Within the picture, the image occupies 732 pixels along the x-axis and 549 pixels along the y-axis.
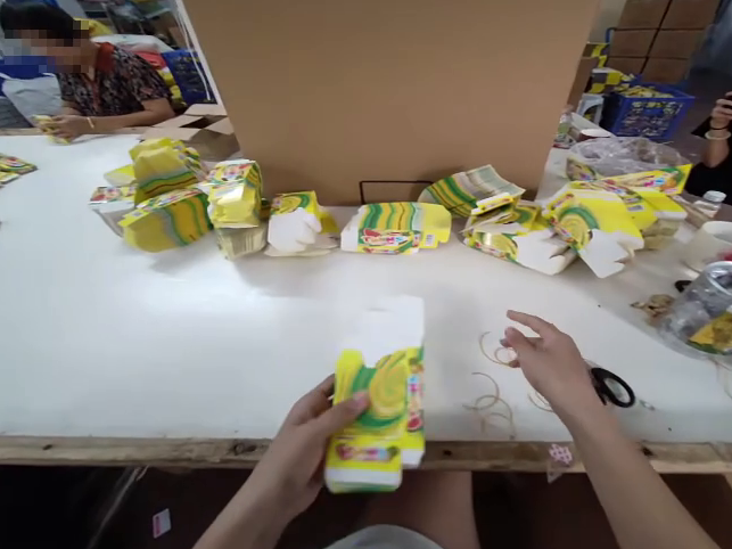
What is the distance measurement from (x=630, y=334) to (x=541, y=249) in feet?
0.62

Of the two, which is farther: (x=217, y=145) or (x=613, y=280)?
(x=217, y=145)

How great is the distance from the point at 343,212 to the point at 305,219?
149 mm

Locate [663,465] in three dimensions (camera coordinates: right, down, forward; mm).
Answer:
(270, 224, 355)

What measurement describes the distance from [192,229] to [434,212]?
1.536 feet

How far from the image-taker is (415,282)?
0.58 metres

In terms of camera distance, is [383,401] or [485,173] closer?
[383,401]

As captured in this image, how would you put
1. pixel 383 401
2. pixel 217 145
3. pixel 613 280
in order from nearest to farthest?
pixel 383 401 → pixel 613 280 → pixel 217 145

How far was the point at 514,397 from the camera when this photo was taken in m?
0.44

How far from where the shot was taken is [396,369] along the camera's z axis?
349 mm

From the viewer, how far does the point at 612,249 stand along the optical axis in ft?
1.64

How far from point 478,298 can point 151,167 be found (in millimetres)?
686

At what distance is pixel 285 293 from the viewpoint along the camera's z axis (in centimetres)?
60.0

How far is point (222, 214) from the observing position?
56.1cm

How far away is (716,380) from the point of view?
43.4 centimetres

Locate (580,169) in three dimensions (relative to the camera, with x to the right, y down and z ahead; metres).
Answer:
(0.494, -0.318, 0.728)

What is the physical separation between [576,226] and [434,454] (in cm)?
44.5

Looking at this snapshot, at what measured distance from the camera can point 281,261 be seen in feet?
2.08

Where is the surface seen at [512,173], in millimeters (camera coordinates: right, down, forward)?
(289, -263, 638)

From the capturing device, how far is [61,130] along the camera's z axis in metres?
1.17

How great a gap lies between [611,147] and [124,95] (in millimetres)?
1680

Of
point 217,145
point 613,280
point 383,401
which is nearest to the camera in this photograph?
point 383,401

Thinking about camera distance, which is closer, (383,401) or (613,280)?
(383,401)
